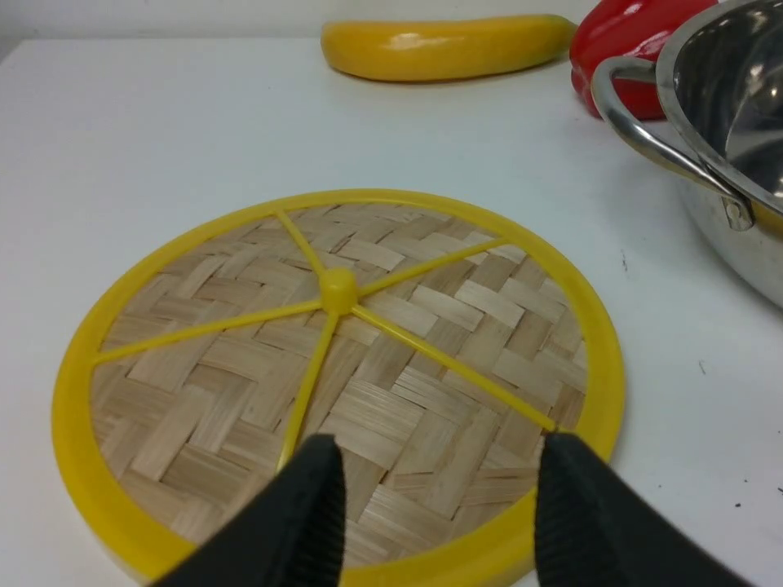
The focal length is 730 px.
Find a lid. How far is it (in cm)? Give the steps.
Pixel: (392, 350)
Edge pixels: (58, 375), (626, 399)
Size in the image = √((626 − 58)² + (399 − 375)²) = 569 px
Actual size ≈ 21.6 cm
Distance from the camera = focal length × actual size ÷ size in the image = 730 × 21.6 ÷ 569 = 27.7 cm
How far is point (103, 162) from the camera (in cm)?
42.0
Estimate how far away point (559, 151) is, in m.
0.430
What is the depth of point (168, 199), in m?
0.395
